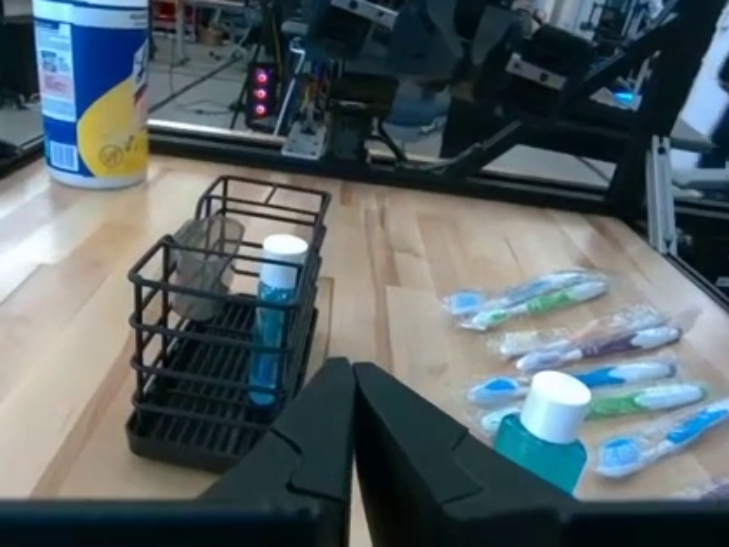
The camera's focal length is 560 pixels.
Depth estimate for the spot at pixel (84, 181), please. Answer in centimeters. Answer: It's 57.4 centimeters away.
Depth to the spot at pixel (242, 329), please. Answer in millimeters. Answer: Close to 375 millimeters.
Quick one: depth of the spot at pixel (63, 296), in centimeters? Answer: I'd say 39.0 centimeters.
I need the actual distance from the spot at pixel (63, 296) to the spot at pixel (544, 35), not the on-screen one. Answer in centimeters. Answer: That's roughly 38.7 centimeters.
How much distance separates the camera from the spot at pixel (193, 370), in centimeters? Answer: Looks like 33.0 centimeters.
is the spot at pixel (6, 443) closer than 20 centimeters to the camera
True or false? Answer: False.
